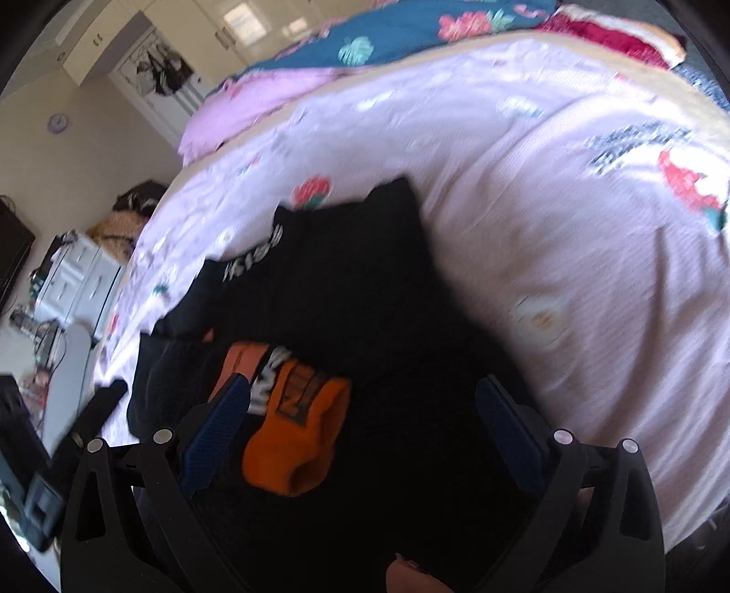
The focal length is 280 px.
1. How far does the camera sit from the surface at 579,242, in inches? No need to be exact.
Approx. 6 in.
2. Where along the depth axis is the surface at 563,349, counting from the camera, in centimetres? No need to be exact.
Approx. 12 cm.
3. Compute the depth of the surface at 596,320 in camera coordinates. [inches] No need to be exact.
Approx. 5 in.
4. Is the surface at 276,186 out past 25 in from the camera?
Nope.
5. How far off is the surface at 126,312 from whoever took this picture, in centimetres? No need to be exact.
Approx. 45 cm.
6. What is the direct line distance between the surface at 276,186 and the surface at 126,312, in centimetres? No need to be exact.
Approx. 44 cm.
